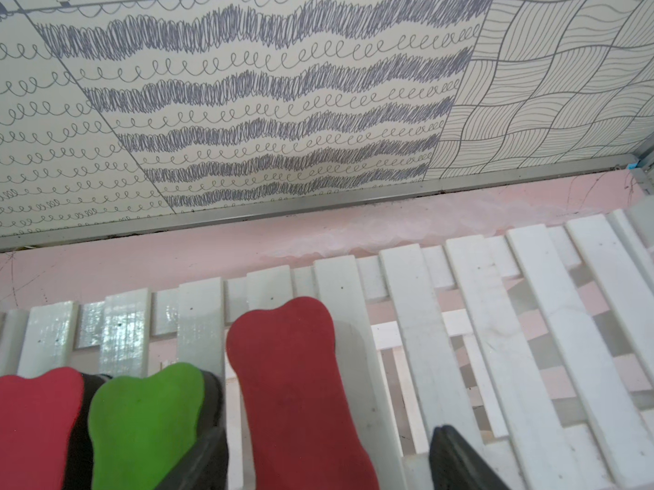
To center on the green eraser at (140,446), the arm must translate left.
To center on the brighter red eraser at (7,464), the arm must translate left.
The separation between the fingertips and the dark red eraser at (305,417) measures 0.01 m.
